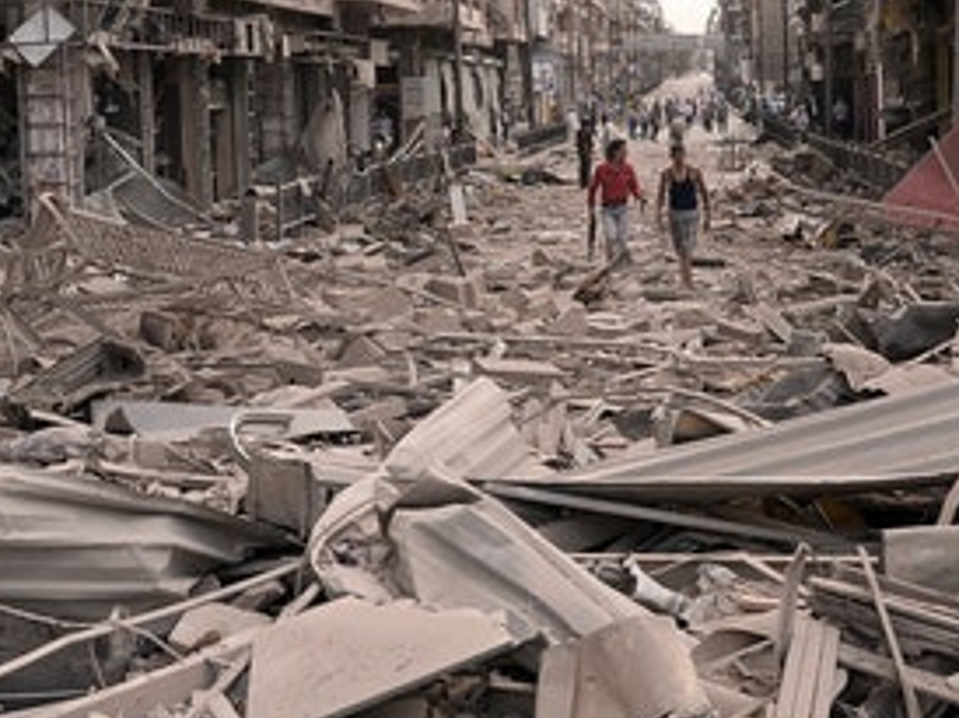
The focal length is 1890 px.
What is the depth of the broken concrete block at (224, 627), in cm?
649.6
